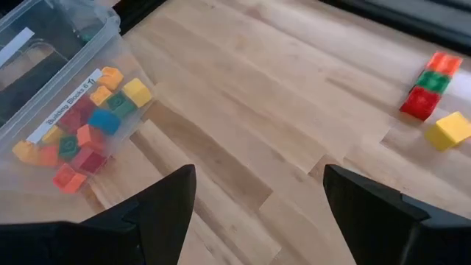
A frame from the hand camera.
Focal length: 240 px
Which item is closer to the fingertips of the robot's gripper, the small yellow cube at pixel (450, 131) or the green brick at pixel (432, 81)?

The small yellow cube.

Moving forward 0.42 m, would the gripper's fingertips go farther than the red block at pixel (419, 105)?

Yes.

If the green brick at pixel (432, 81) stays put, which way does the yellow block at pixel (51, 138) go to reach it, right or left?

Right.

